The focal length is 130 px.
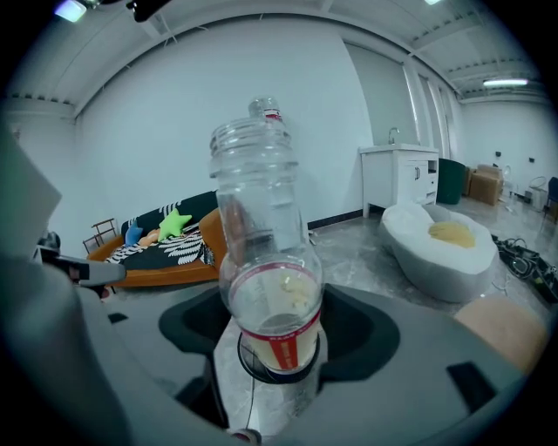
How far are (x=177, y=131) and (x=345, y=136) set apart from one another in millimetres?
1658

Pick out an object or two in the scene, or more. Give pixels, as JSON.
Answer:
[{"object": "bottle", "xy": [269, 287]}]

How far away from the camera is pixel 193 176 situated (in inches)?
42.79

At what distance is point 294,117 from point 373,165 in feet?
2.94

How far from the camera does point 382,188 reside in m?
1.06

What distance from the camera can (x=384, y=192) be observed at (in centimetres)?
105.3

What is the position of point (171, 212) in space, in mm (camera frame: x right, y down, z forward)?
(-1004, -101, 1047)

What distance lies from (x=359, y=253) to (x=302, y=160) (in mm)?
960

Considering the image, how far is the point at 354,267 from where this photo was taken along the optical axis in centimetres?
79.1

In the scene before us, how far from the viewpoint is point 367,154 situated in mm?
1107

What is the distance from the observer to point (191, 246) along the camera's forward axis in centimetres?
70.4

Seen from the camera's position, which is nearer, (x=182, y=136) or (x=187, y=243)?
(x=187, y=243)

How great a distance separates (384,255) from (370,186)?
78.3cm

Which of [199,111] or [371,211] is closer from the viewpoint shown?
[199,111]

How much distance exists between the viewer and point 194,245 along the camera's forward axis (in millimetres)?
713

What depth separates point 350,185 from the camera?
4.324 feet

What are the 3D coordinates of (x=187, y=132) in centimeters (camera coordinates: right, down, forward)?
(-82.7, -83.2, 93.5)

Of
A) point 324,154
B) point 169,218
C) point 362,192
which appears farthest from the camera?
point 362,192
